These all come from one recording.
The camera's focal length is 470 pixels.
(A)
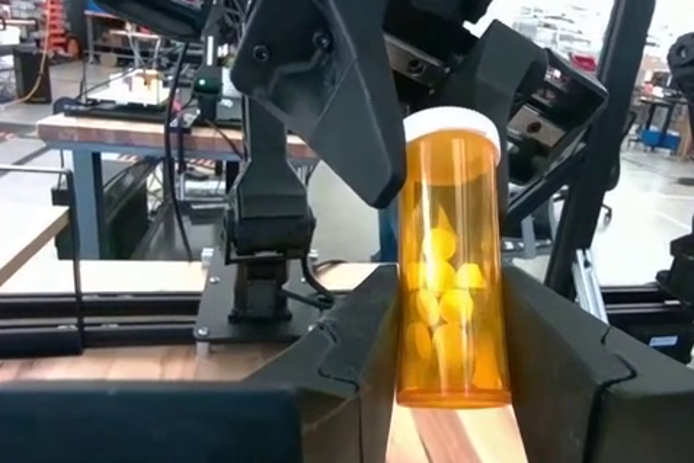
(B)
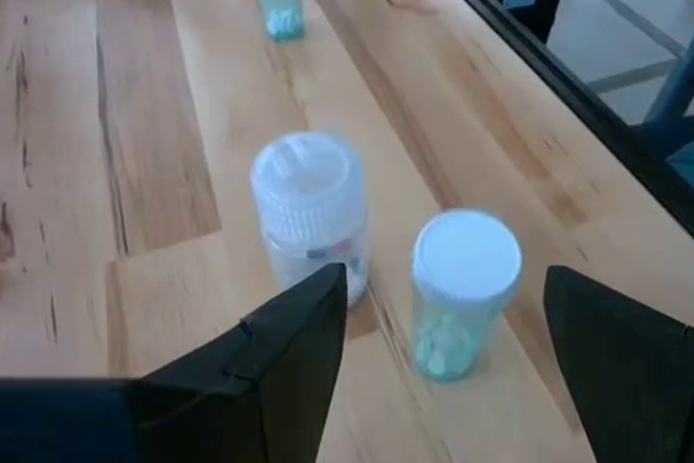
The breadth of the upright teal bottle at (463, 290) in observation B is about 2.5 cm.
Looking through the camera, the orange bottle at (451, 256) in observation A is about 9.9 cm away.
